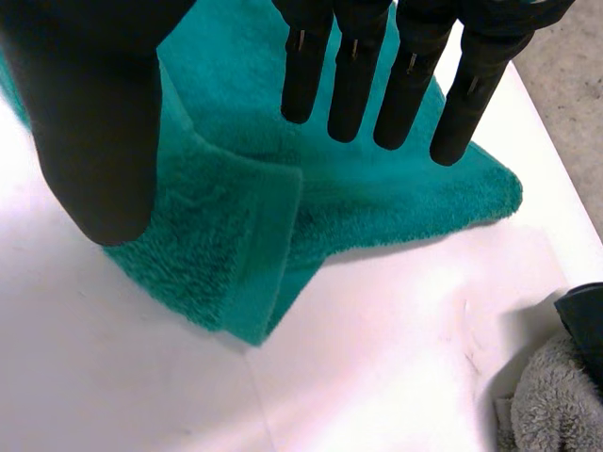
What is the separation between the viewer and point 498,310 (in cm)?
28.9

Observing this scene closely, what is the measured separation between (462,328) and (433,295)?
1.32 inches

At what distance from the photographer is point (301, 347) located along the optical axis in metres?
0.180

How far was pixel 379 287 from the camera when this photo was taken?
22.3 centimetres

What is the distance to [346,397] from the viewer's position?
0.185 metres

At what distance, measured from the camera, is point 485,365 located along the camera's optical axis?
0.256 metres

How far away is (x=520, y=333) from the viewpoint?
29.3cm

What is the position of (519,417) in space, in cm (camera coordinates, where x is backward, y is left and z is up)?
(-21.4, -12.9, -11.3)

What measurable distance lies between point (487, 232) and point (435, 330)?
128mm

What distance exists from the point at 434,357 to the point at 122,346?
18.1cm

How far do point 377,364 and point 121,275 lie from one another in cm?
13.9

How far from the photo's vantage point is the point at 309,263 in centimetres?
19.7

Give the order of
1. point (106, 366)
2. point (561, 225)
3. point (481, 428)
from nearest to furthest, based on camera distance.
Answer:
1. point (106, 366)
2. point (481, 428)
3. point (561, 225)

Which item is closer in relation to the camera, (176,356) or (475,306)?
(176,356)

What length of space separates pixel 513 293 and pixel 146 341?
29.2 centimetres

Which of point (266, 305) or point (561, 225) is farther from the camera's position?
point (561, 225)

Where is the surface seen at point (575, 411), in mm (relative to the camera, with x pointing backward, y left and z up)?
(-194, -146, -99)

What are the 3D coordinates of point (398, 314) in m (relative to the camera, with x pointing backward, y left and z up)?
(-0.225, -0.061, -0.056)

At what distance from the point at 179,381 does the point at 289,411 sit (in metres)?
0.053

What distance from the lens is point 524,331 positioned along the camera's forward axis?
11.70 inches

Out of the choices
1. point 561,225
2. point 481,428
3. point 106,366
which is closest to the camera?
point 106,366

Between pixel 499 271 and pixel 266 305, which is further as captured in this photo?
pixel 499 271

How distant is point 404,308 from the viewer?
0.230 m
